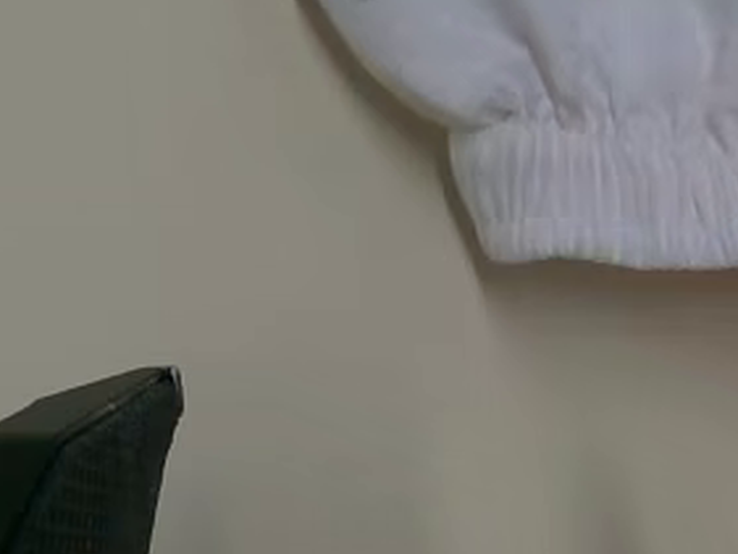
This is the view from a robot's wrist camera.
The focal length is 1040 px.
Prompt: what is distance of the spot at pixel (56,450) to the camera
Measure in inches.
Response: 2.9 in

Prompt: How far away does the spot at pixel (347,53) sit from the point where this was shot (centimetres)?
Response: 19.0 cm

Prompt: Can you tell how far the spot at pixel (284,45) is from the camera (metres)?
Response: 0.188 m

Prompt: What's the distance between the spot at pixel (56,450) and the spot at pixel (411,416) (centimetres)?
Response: 10.1 cm

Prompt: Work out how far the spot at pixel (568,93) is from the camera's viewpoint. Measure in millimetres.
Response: 170 mm

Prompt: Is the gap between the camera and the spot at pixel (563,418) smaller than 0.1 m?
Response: No

